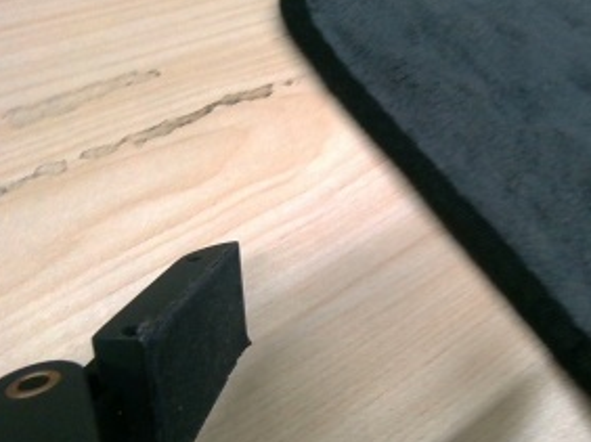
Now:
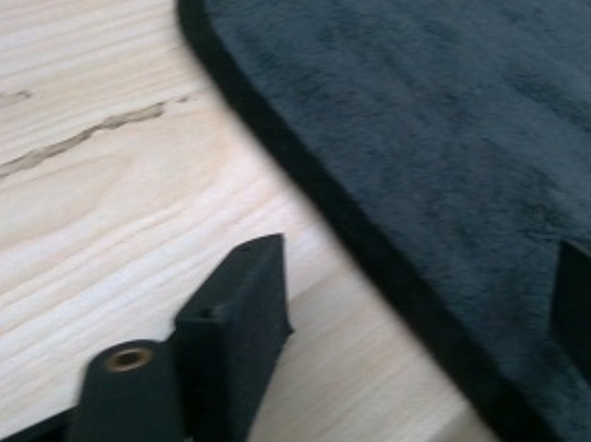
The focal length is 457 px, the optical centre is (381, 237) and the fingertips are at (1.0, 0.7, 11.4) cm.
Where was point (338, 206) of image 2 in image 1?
[430, 179]
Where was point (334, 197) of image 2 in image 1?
[426, 171]
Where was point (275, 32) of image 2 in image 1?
[366, 27]
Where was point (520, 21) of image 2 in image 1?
[581, 27]
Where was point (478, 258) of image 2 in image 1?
[552, 229]
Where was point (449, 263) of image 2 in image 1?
[528, 231]
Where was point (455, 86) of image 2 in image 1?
[526, 82]
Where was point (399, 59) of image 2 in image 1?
[475, 56]
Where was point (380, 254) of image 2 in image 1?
[468, 221]
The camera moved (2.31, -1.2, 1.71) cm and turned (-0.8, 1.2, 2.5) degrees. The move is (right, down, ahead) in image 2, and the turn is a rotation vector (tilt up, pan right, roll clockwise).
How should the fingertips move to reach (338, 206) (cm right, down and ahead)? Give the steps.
Same point in image 1: (430, 179)
Lens distortion: small
Corrected for the turn = (430, 179) rotated by (0.8, -1.2, -2.5) degrees = (418, 171)
Shift in x = 418 - 338 = 80 px
Pixels from centre = 418 - 381 = 37 px
Depth = (focal length * move right - pixels from centre * move ahead) / shift = (457 * 2.31 - 37 * 1.71) / 80 = (1055.67 - 63.27) / 80 = 992.4 / 80 = 12.4 cm
Right of the camera = (x - centre x) * depth / focal length = (338 - 381) * 12.4 / 457 = -1.2 cm
Down from the camera = (y - centre y) * depth / focal length = (206 - 237) * 12.4 / 457 = -0.8 cm
Offset = (right, down, depth) - fingertips = (-1.2, -0.8, 12.4) - (1.0, 0.7, 11.4) = (-2.2, -1.5, 1.0) cm
Would the fingertips close on that exact spot? no
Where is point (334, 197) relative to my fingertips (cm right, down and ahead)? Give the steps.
Same point in image 1: (426, 171)
Lens distortion: small
Corrected for the turn = (426, 171) rotated by (0.8, -1.2, -2.5) degrees = (413, 163)
Shift in x = 413 - 334 = 79 px
Pixels from centre = 413 - 381 = 32 px
Depth = (focal length * move right - pixels from centre * move ahead) / shift = (457 * 2.31 - 32 * 1.71) / 79 = (1055.67 - 54.72) / 79 = 1000.95 / 79 = 12.7 cm
Right of the camera = (x - centre x) * depth / focal length = (334 - 381) * 12.7 / 457 = -1.3 cm
Down from the camera = (y - centre y) * depth / focal length = (197 - 237) * 12.7 / 457 = -1.1 cm
Offset = (right, down, depth) - fingertips = (-1.3, -1.1, 12.7) - (1.0, 0.7, 11.4) = (-2.3, -1.8, 1.3) cm
Would the fingertips close on that exact spot? no
